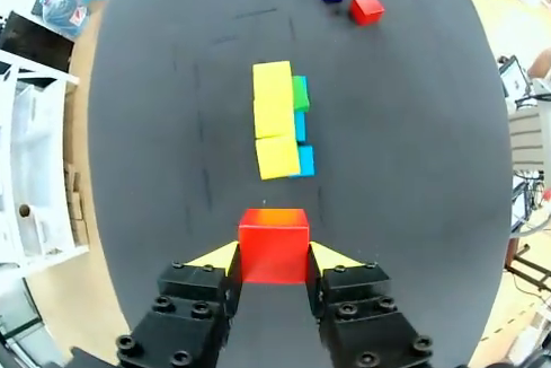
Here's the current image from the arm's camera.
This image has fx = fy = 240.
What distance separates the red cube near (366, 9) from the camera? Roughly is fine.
The depth is 23cm.
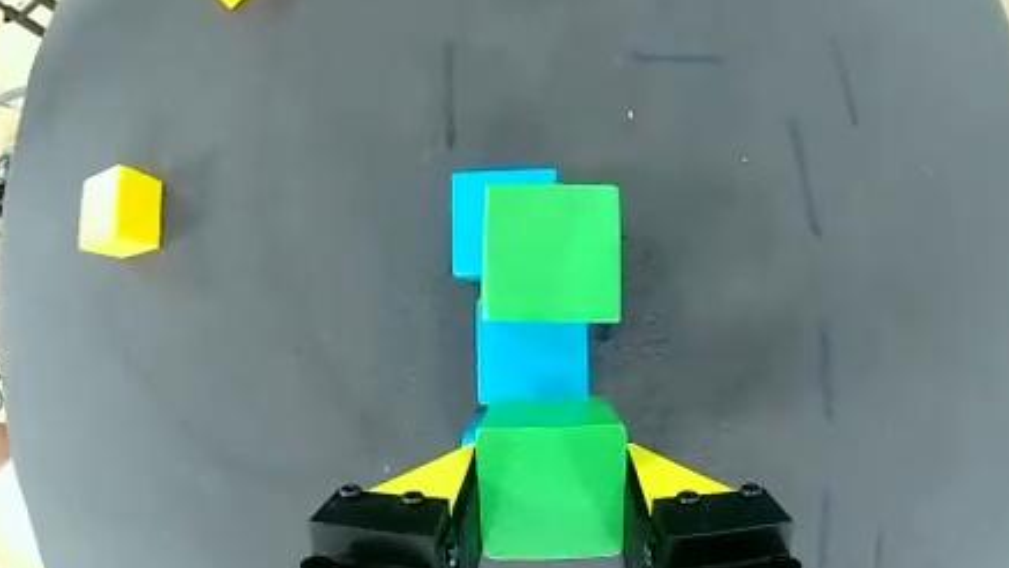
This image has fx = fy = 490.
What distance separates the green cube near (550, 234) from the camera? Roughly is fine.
The depth is 10cm.
